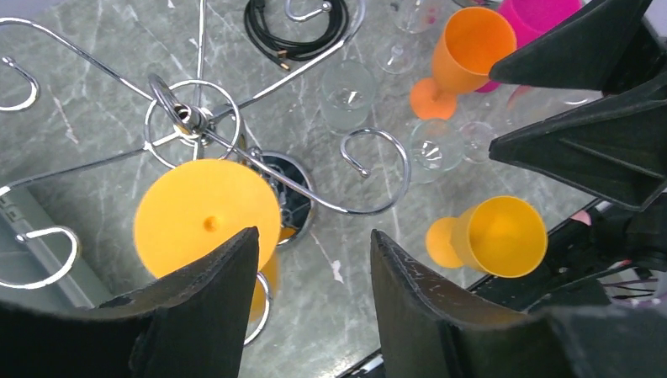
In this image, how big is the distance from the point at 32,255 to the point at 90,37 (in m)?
0.354

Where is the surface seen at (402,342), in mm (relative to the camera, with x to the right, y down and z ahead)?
(19, 43, 101)

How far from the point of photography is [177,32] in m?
0.566

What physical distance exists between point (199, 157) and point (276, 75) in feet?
1.289

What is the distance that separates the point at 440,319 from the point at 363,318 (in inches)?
18.48

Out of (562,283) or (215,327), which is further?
(562,283)

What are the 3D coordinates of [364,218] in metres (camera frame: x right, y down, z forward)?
(0.045, 0.043, 0.534)

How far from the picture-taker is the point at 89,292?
16.30 inches

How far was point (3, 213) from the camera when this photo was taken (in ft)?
1.300

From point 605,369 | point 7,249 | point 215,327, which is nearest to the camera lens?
point 605,369

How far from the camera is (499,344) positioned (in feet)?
0.154

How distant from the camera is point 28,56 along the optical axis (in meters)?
0.545

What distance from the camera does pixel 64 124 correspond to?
531 millimetres

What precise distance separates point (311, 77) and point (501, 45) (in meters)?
0.271

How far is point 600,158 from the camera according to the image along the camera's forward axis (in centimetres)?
19.3

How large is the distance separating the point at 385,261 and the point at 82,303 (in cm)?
41.0

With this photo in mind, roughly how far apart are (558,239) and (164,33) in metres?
0.678

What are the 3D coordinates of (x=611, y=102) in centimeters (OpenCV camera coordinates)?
(13.3, -4.1, 17.4)

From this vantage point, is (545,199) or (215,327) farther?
(545,199)

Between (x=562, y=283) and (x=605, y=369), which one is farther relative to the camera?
(x=562, y=283)

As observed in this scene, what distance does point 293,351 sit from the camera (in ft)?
1.628

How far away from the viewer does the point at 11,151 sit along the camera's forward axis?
1.702 ft

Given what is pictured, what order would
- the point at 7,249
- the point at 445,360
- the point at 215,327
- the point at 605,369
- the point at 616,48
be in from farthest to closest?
1. the point at 7,249
2. the point at 616,48
3. the point at 215,327
4. the point at 445,360
5. the point at 605,369
